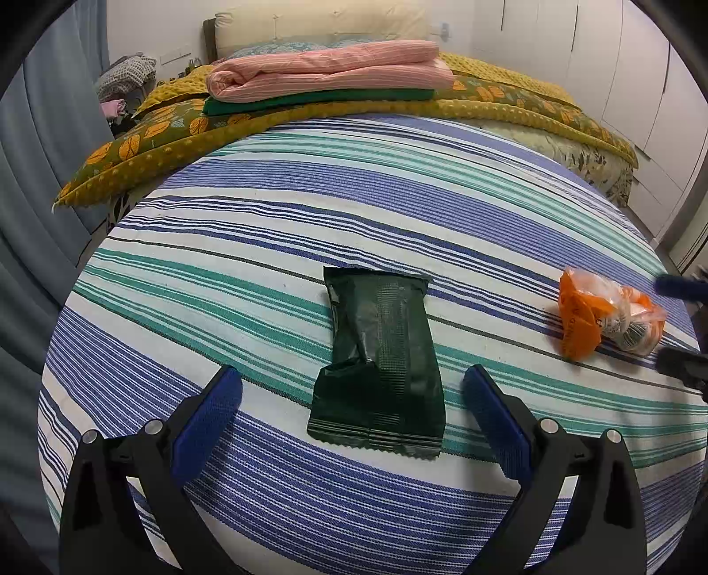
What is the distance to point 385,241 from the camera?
16.3 centimetres

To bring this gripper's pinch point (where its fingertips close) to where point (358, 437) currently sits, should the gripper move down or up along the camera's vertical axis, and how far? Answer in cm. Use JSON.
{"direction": "down", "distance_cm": 2.1}

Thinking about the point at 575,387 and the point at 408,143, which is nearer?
the point at 575,387

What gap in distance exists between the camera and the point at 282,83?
23.8 centimetres

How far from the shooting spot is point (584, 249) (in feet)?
0.562

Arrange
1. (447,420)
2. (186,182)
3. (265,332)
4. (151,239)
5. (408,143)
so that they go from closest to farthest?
(447,420), (265,332), (151,239), (186,182), (408,143)

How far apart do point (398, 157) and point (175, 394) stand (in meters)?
0.256

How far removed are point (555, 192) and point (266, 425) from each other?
1.101 feet

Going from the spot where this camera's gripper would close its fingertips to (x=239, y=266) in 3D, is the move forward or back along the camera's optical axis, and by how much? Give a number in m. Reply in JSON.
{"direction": "forward", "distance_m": 0.020}

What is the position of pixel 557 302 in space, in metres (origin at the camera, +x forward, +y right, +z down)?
(0.139, 0.132, 0.004)

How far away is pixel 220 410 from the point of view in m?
0.086

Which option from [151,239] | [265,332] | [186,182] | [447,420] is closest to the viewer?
[447,420]

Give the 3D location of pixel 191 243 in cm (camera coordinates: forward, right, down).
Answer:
(16.3, -11.3, -3.7)

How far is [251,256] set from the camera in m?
0.155

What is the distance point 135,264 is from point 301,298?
0.140m

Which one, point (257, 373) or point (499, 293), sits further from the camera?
point (499, 293)

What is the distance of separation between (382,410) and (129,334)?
14.9 centimetres

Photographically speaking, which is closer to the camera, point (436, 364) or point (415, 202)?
point (436, 364)

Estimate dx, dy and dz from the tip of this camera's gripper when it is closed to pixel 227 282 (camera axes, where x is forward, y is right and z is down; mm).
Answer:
(13, -72, -43)

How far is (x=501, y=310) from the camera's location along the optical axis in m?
0.135

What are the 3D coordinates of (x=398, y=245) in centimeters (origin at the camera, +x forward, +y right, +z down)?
(16.1, 2.7, -3.0)

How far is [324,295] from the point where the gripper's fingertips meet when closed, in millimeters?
39

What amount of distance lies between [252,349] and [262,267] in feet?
0.167

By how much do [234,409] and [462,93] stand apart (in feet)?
1.737

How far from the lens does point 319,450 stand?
3.75 inches

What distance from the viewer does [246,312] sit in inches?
5.20

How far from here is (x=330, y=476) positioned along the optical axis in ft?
0.293
